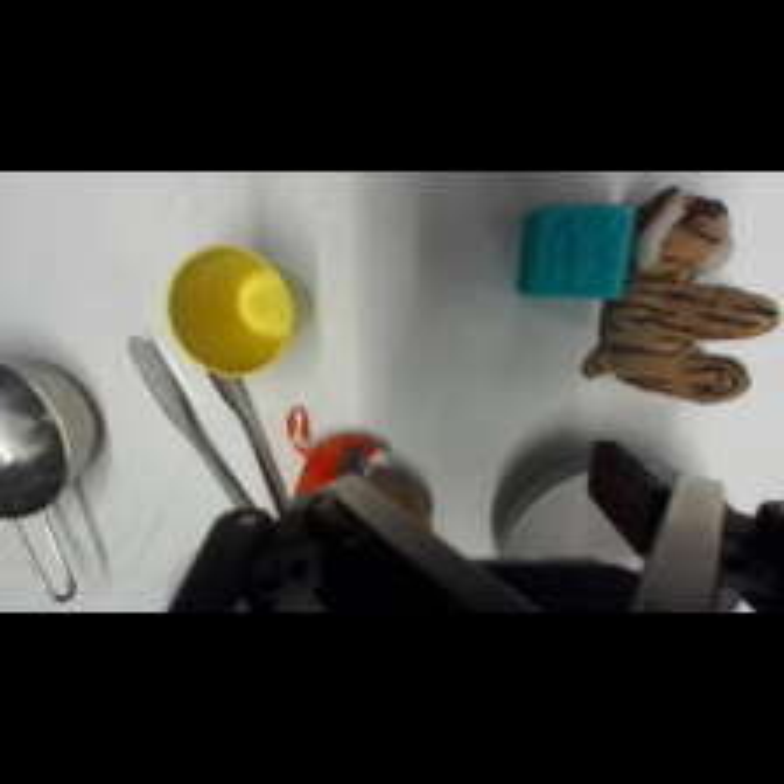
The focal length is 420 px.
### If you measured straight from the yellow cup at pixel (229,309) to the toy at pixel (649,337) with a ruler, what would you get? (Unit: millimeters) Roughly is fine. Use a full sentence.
Measured in 3D, the distance from the yellow cup at pixel (229,309) to the toy at pixel (649,337) is 289 mm.

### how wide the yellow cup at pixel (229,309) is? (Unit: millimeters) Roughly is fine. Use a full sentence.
The estimated width of the yellow cup at pixel (229,309) is 89 mm.

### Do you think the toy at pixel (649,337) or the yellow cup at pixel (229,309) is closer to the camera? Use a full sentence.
Between the toy at pixel (649,337) and the yellow cup at pixel (229,309), the one that comes first in depth is the toy.

